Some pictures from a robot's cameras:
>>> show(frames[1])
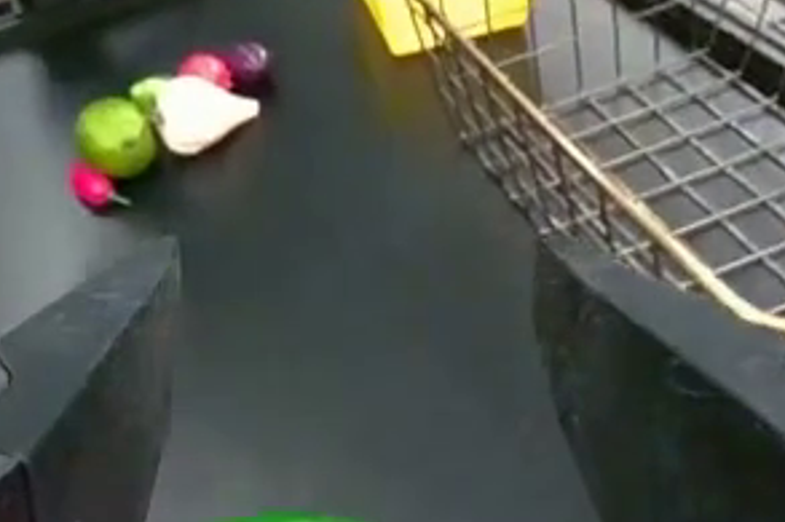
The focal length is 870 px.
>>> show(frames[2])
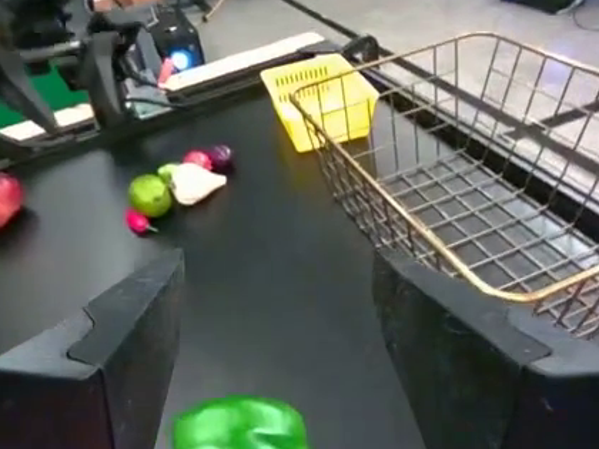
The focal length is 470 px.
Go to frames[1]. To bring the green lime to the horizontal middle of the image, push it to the right.
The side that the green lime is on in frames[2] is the left.
